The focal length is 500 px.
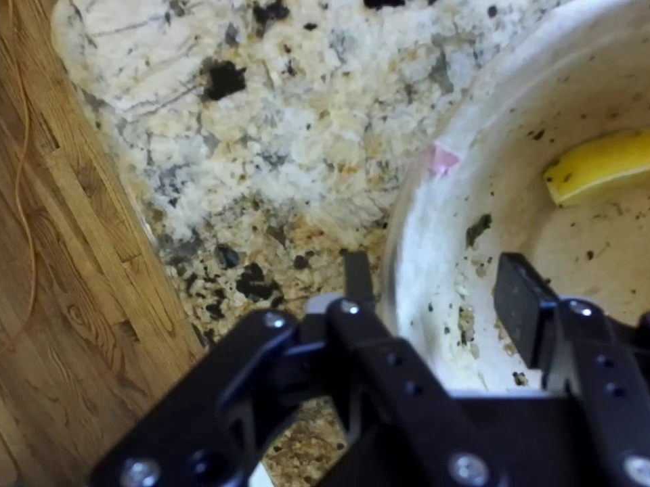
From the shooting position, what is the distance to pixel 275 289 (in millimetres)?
244

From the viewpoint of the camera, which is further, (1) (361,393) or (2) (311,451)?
(2) (311,451)

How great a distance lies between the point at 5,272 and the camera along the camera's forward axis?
137.1 centimetres

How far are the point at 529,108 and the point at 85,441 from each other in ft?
5.239

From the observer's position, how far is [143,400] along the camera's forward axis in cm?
138.1

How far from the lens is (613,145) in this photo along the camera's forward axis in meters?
0.193

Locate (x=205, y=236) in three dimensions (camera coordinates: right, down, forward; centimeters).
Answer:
(-5.8, -0.3, 24.4)

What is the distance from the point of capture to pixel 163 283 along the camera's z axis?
1.293 m

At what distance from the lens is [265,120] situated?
0.228 metres

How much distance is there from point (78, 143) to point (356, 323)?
4.333 feet

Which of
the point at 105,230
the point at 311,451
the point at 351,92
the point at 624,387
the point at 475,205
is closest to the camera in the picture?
the point at 624,387

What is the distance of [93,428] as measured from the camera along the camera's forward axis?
4.681ft

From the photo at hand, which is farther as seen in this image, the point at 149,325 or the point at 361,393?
the point at 149,325

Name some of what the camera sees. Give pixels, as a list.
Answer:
- bowl [430, 223]

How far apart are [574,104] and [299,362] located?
141 mm

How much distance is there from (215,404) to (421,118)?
164 millimetres

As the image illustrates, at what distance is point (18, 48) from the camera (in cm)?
123.5

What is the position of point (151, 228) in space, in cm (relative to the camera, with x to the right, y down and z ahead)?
(-8.6, -0.8, 24.9)
